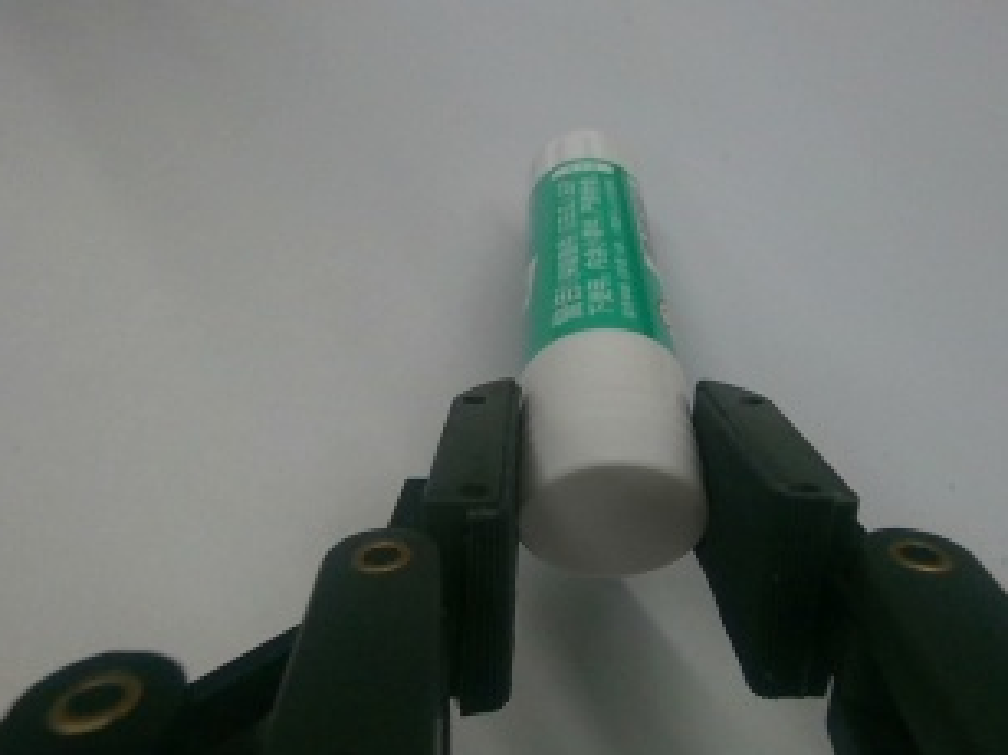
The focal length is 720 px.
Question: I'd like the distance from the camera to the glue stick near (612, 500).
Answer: 8.0 cm

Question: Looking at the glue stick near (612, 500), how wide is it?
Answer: 1.9 cm

